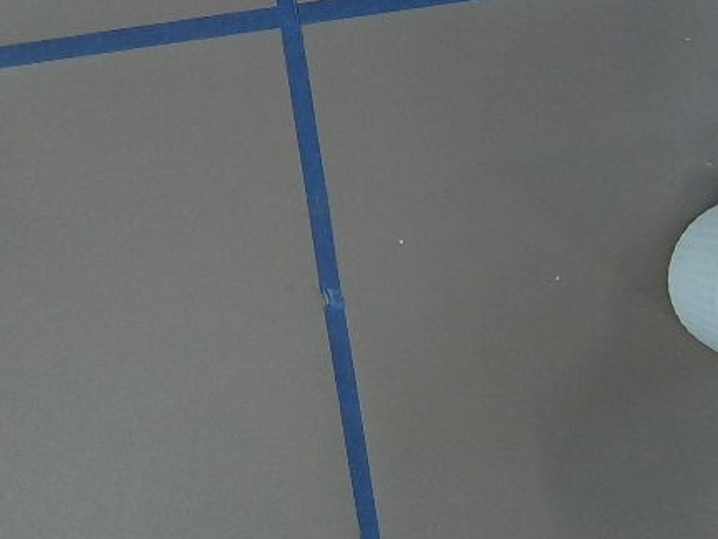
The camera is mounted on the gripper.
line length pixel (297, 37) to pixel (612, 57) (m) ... 0.149
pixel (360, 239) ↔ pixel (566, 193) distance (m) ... 0.101
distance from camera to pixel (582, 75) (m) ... 0.360
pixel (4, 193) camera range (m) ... 0.371
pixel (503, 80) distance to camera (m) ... 0.361
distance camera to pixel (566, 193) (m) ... 0.367
